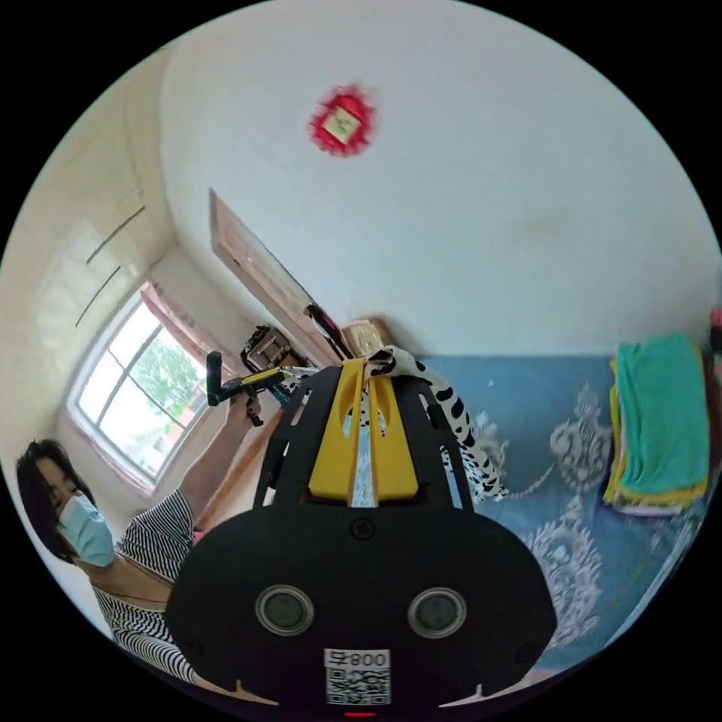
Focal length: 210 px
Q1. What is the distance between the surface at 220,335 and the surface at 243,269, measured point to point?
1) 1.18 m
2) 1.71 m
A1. 2

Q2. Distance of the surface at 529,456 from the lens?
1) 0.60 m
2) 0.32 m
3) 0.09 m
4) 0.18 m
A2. 1

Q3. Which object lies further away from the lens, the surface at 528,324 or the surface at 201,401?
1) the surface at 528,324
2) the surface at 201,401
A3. 2

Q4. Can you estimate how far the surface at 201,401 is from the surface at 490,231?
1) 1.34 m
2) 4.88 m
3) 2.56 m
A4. 2

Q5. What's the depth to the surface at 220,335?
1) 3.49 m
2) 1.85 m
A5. 1

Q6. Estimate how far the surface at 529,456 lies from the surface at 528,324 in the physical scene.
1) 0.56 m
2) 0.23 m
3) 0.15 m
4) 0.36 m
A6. 1

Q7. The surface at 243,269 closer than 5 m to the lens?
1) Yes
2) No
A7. 1

